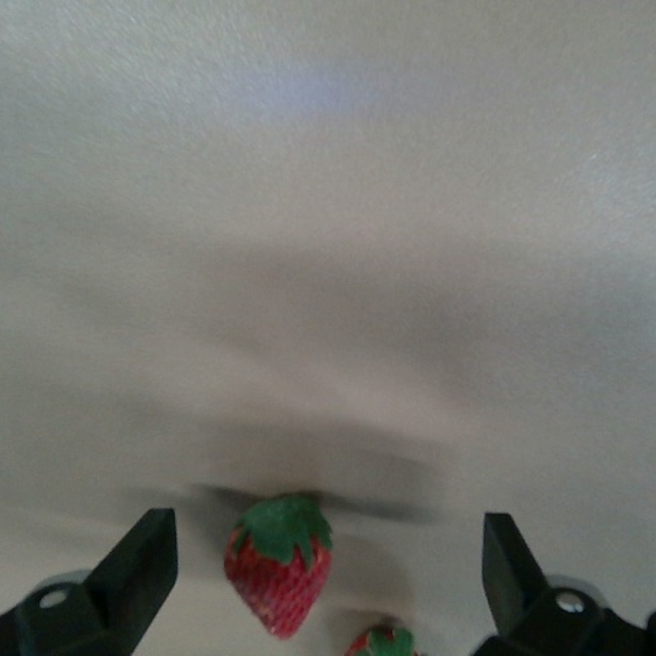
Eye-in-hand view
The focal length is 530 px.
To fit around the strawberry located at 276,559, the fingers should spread 3 cm.
